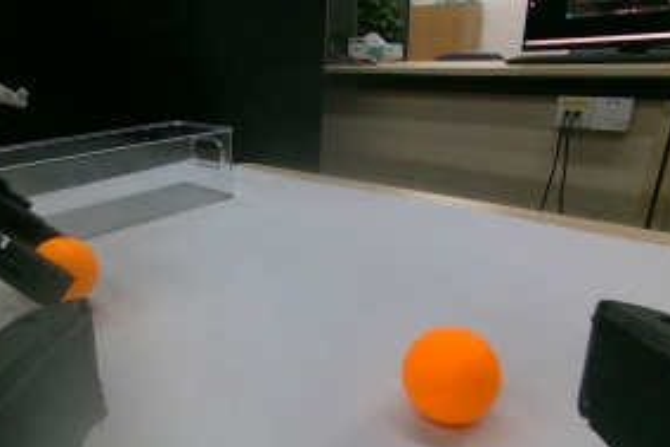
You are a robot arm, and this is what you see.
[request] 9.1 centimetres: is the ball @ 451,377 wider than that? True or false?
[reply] False.
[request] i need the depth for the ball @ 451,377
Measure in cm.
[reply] 19.6 centimetres.
